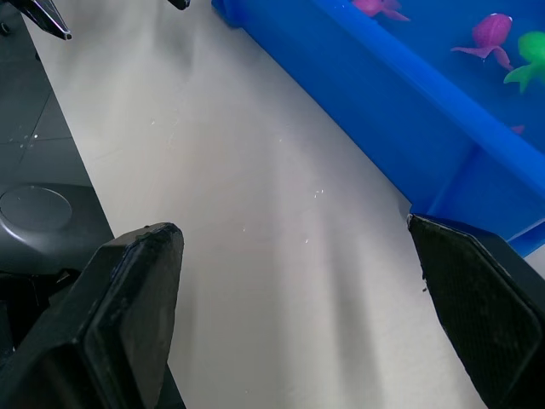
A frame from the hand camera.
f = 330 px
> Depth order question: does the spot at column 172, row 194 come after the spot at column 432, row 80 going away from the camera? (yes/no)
yes
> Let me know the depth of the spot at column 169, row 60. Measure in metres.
~0.289 m
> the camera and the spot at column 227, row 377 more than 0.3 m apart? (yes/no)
no
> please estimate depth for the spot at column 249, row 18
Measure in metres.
~0.273 m
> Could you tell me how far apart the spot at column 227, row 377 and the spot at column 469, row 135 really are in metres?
~0.155 m
